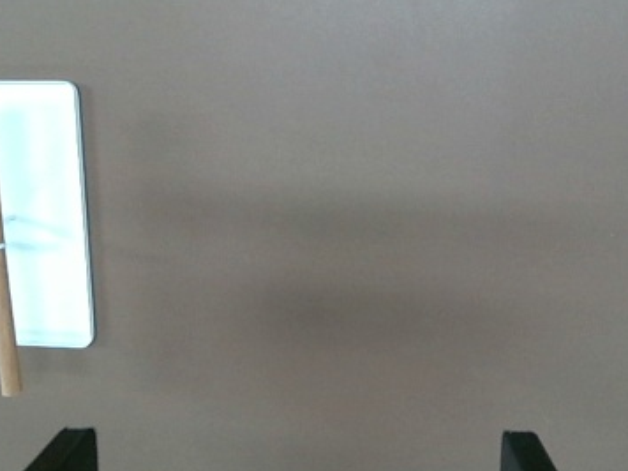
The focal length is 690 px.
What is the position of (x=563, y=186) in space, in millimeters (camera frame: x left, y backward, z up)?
(-206, -551, 41)

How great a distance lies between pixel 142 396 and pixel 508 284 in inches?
13.69

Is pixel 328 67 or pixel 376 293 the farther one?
pixel 376 293

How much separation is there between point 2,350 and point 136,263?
0.128 meters

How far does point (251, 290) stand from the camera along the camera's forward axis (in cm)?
60.8

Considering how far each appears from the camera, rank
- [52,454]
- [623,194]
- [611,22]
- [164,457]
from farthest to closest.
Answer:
[164,457], [623,194], [611,22], [52,454]

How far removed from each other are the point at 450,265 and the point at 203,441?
28.4cm

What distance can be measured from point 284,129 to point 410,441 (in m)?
0.303

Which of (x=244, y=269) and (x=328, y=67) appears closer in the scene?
(x=328, y=67)

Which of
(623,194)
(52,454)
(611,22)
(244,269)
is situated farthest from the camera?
(244,269)

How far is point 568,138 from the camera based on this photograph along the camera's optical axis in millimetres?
541

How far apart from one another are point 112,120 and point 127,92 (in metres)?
0.028

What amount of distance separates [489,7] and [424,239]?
7.70 inches

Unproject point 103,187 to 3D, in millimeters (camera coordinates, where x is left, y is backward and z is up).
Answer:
(182, -600, 42)

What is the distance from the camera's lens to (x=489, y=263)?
0.577 metres

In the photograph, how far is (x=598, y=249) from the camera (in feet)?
1.843

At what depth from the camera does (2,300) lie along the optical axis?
53.0 centimetres

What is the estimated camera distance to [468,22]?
0.526 metres

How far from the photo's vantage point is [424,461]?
2.076 feet

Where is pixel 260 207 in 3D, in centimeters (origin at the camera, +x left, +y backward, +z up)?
(4.5, -58.7, 2.5)

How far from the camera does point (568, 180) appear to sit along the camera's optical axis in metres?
0.550

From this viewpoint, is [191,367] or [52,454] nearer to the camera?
[52,454]

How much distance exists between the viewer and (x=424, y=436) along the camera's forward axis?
62.6 centimetres
